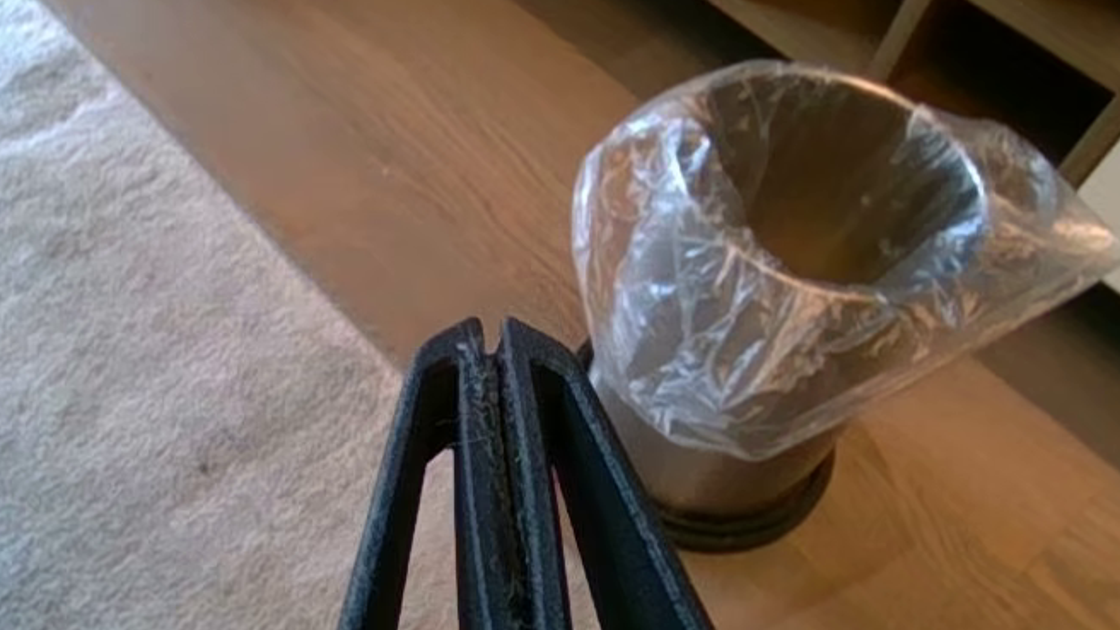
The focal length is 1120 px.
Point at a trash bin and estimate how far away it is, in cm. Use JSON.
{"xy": [830, 233], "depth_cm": 77.6}
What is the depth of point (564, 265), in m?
1.043
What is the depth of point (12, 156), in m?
1.063
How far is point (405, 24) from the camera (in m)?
1.217
